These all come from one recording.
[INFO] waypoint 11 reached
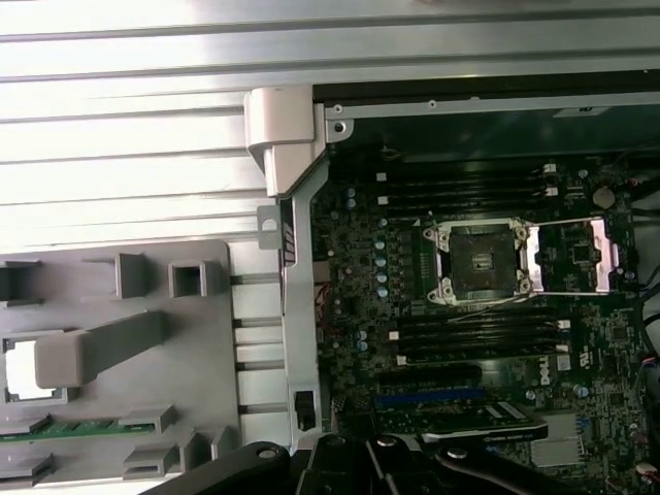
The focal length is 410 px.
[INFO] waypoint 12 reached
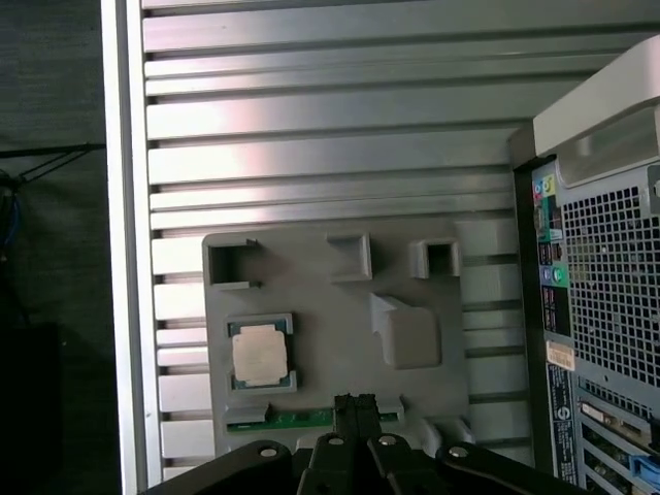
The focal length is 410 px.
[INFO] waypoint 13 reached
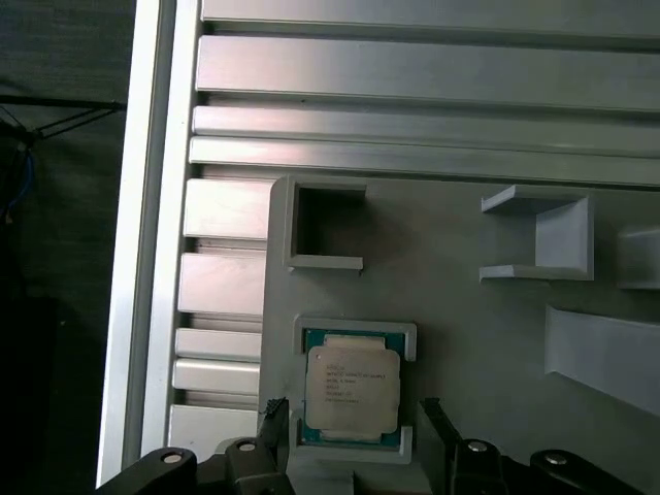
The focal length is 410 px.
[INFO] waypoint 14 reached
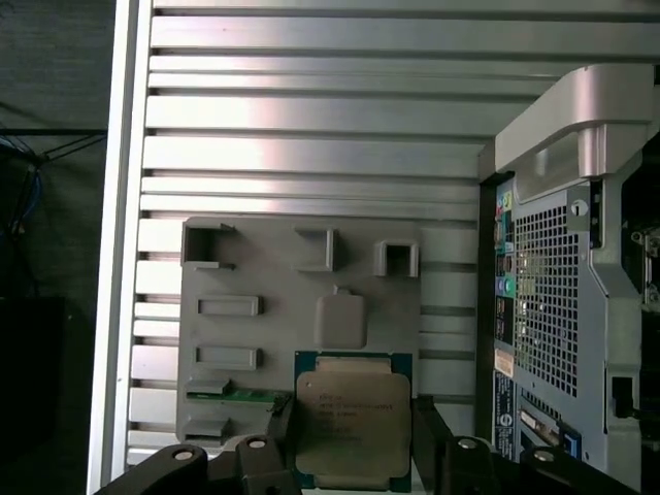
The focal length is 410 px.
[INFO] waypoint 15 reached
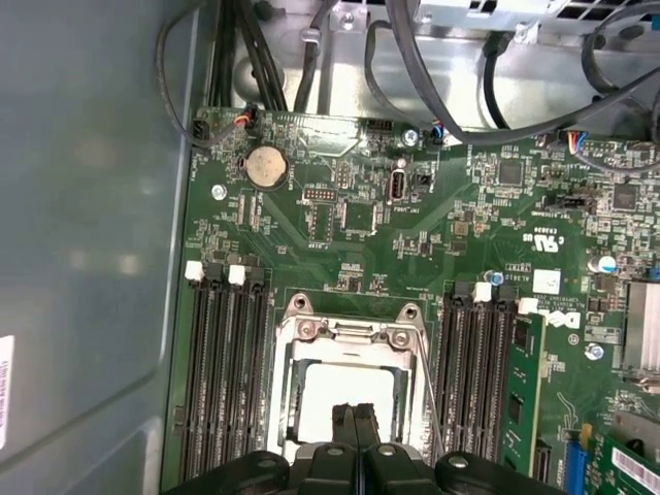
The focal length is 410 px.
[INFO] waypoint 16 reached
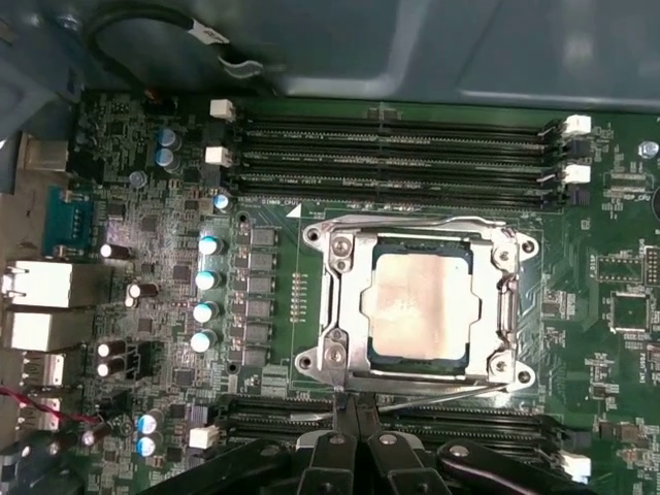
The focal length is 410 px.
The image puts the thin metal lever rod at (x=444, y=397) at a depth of 6.8 in.
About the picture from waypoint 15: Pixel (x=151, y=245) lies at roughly 7.1 in from the camera.
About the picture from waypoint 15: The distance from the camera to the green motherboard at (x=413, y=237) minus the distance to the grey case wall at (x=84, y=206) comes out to 3.0 in.
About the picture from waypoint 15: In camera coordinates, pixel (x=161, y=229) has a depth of 7.4 in.
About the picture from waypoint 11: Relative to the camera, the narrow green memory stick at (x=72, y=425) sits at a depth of 13.9 in.
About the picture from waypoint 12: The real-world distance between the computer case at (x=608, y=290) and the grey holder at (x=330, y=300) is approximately 7.9 in.
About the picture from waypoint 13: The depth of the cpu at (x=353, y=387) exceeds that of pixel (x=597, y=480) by 3.6 in.
